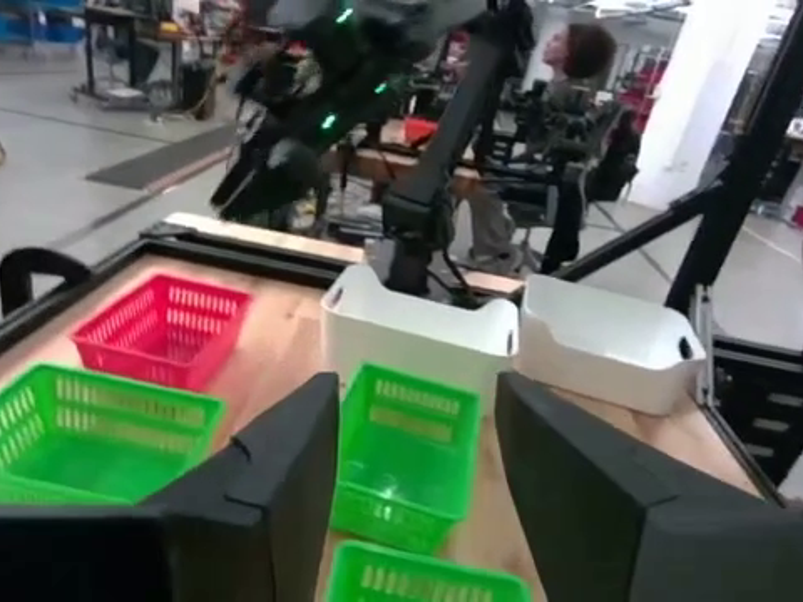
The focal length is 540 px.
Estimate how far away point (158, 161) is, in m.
4.37
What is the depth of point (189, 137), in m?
5.04
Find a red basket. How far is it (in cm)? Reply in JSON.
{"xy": [159, 340], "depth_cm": 59.7}
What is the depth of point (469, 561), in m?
0.40
